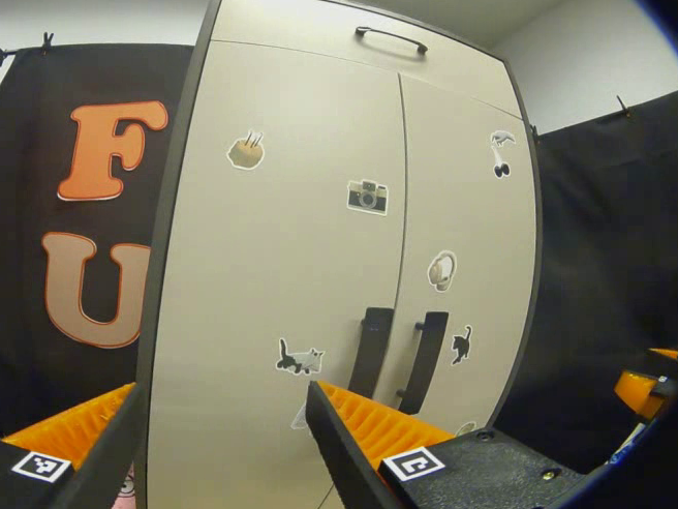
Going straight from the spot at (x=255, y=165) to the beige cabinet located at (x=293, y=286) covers 17cm.
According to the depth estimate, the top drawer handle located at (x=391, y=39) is 47cm from the camera.
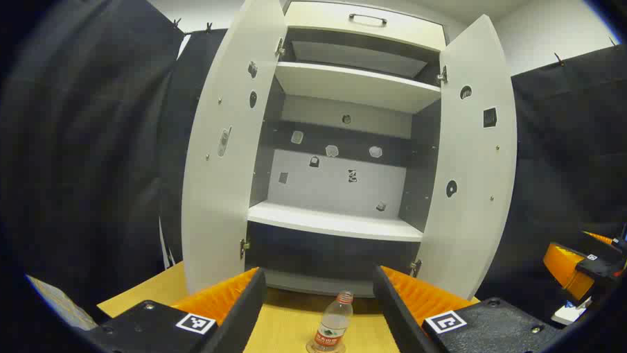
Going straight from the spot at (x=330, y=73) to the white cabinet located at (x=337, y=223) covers 47cm.
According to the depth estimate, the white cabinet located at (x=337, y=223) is 59cm from the camera.
